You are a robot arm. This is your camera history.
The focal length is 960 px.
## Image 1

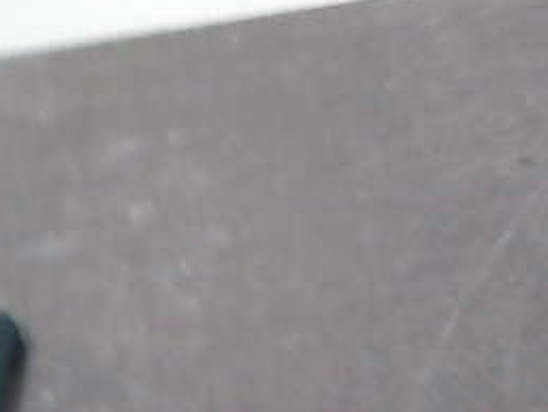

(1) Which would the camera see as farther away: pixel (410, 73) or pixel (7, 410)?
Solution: pixel (410, 73)
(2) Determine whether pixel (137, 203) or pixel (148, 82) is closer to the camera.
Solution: pixel (137, 203)
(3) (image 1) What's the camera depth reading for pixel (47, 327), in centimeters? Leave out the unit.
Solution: 39.1
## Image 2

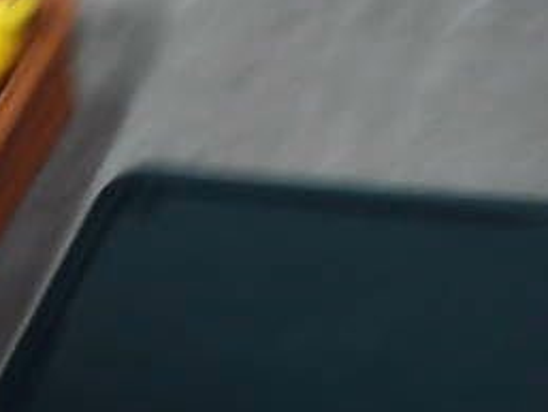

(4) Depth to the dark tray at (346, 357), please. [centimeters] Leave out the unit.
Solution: 39.7
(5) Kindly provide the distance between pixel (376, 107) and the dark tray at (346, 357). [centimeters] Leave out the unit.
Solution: 14.5
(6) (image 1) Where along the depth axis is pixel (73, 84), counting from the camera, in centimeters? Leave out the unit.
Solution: 64.4
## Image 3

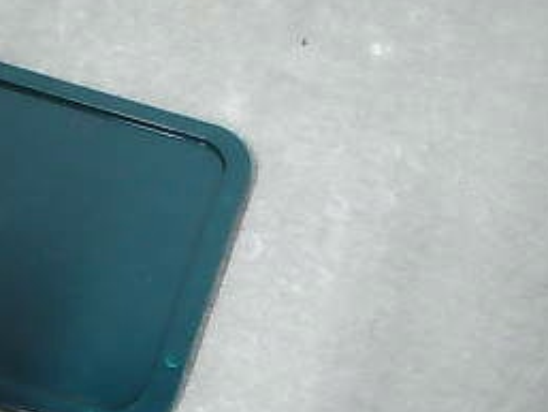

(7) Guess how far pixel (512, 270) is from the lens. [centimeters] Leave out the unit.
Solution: 46.0
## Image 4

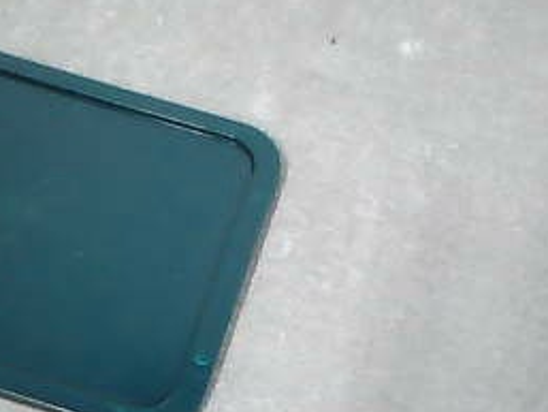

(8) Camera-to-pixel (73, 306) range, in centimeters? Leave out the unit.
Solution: 41.9
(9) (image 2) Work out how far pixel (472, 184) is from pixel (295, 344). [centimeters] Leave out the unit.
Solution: 10.9
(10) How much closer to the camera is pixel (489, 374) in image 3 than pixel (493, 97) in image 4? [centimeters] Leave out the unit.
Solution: 7.1
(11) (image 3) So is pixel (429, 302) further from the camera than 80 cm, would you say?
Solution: no
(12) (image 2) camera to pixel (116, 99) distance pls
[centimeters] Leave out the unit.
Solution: 55.5
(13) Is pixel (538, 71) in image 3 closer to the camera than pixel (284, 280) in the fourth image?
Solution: no
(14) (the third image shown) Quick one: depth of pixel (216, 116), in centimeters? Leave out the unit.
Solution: 48.1
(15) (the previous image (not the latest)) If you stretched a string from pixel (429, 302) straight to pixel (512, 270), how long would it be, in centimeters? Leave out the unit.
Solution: 4.6
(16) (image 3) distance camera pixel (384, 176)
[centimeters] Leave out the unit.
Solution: 47.7
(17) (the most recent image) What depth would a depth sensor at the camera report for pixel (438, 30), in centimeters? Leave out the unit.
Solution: 52.2
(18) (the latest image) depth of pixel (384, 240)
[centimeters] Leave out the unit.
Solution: 45.6
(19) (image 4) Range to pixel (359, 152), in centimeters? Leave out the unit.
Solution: 47.9
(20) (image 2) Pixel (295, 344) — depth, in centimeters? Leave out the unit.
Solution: 40.8
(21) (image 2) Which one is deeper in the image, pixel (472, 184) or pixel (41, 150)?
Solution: pixel (41, 150)
